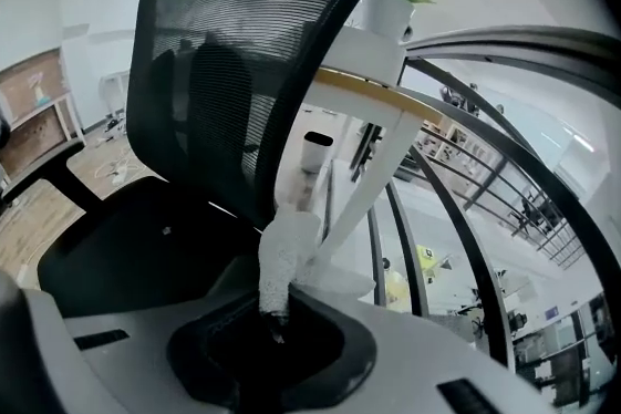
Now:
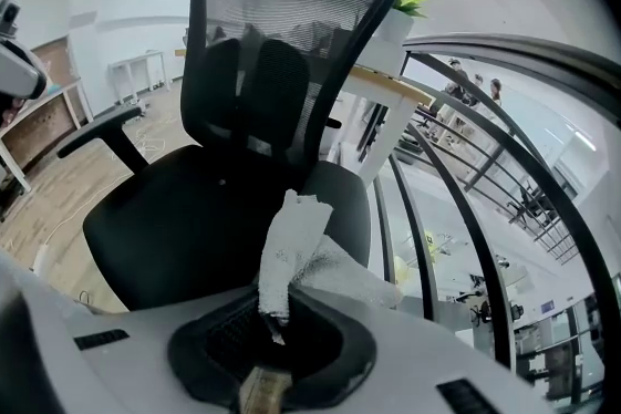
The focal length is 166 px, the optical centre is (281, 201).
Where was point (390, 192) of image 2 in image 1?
[382, 210]
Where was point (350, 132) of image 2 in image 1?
[343, 148]
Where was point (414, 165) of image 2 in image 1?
[411, 182]
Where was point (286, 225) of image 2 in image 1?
moved
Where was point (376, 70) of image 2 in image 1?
[368, 77]
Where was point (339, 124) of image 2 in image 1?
[329, 140]
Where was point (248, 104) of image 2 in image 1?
[190, 132]
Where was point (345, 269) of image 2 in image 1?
moved
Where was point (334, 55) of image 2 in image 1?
[293, 53]
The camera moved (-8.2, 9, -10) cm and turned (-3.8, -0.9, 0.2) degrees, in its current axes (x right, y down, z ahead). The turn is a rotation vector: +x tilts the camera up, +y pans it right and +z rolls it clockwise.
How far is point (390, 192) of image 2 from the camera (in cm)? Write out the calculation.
Same point in image 1: (382, 210)
Lens distortion: too large to triangulate
Depth: about 115.7 cm
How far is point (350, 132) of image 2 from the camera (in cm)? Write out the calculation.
Same point in image 1: (343, 148)
Lens distortion: too large to triangulate
Depth: about 153.2 cm
